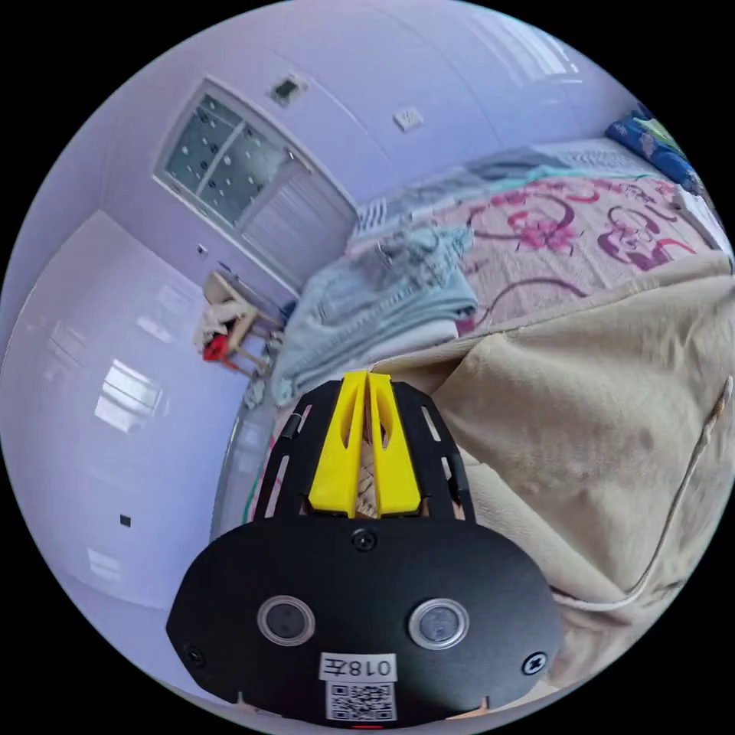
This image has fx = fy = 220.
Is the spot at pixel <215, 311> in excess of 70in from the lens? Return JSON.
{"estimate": true}
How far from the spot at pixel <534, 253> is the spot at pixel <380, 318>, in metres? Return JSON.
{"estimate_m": 0.452}
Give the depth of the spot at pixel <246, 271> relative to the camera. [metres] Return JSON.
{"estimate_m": 2.259}
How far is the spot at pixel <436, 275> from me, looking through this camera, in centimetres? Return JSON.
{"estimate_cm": 38.2}
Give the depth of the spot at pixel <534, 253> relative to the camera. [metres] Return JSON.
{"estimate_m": 0.410}
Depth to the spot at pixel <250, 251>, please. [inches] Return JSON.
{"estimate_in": 81.3}
